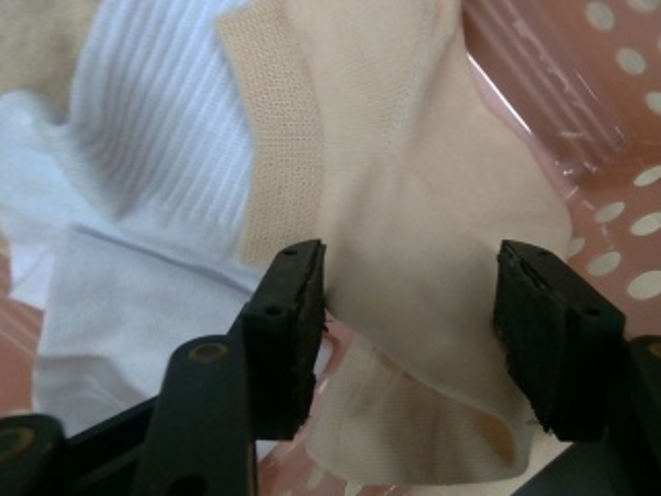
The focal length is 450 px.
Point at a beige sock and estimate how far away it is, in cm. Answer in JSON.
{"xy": [366, 50], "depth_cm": 10.8}
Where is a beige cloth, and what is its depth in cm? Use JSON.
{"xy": [9, 44], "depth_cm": 10.4}
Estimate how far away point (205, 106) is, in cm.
11.7
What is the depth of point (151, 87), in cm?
10.9
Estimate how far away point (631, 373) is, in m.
0.06
